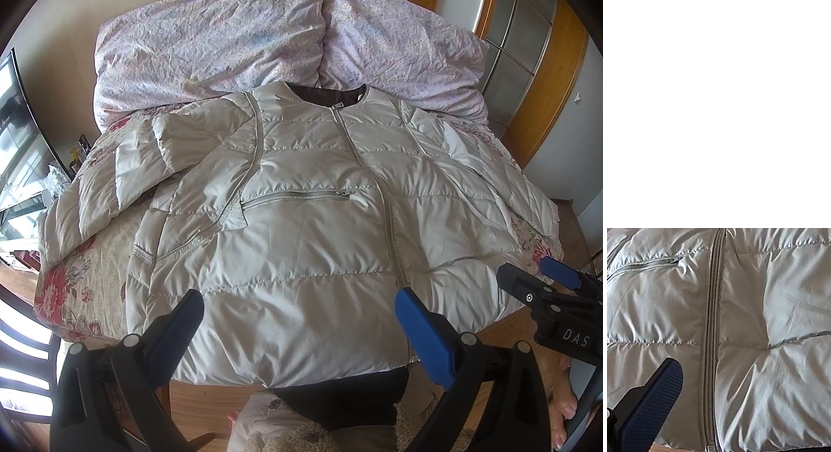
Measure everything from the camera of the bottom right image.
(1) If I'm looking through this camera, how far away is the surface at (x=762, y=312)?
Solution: 240 mm.
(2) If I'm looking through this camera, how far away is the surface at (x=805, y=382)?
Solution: 186 mm.
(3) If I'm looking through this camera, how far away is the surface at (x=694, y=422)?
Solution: 216 mm.
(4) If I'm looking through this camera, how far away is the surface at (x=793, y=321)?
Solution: 218 mm.
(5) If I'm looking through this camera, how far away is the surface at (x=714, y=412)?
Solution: 214 mm.
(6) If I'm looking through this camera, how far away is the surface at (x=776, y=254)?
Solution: 244 mm.
